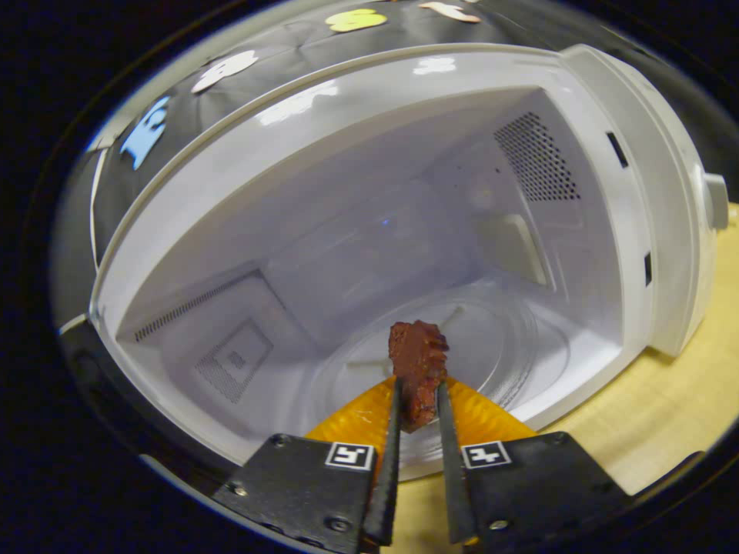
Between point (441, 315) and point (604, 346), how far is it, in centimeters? 18.3 cm
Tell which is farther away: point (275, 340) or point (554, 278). Point (275, 340), by depth.
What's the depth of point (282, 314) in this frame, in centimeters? Maybe 35.5 cm.
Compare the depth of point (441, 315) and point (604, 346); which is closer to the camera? Point (604, 346) is in front.
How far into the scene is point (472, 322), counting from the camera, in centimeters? Somewhere near 23.2 cm.
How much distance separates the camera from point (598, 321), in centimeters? Close to 11.1 cm.
